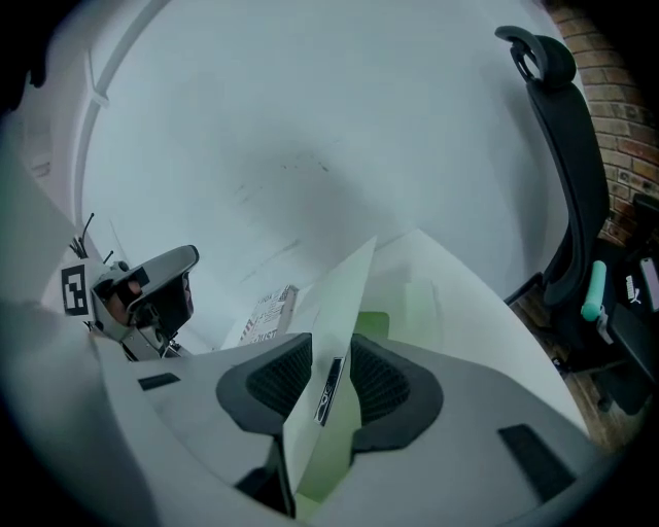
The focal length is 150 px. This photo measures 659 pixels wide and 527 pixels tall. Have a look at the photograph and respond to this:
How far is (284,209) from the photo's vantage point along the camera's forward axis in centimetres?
37.6

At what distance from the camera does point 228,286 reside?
1.630 feet

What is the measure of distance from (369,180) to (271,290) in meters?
0.44

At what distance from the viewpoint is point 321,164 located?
32.6cm

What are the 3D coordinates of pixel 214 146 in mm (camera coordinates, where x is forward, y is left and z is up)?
(291, 297, 296)

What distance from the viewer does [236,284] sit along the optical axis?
0.49m

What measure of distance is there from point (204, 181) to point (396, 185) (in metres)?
0.51

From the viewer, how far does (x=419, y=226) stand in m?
0.39

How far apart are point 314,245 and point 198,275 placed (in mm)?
464

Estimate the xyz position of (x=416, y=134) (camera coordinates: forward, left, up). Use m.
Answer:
(0.281, -0.205, 0.303)

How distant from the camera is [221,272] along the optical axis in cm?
46.8

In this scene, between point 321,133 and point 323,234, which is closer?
point 321,133

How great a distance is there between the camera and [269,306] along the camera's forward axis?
471mm

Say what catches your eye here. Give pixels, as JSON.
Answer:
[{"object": "black chair", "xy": [565, 176]}]

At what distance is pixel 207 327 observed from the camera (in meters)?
0.64

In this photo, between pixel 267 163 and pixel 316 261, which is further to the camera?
pixel 316 261

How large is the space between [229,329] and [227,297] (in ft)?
0.74
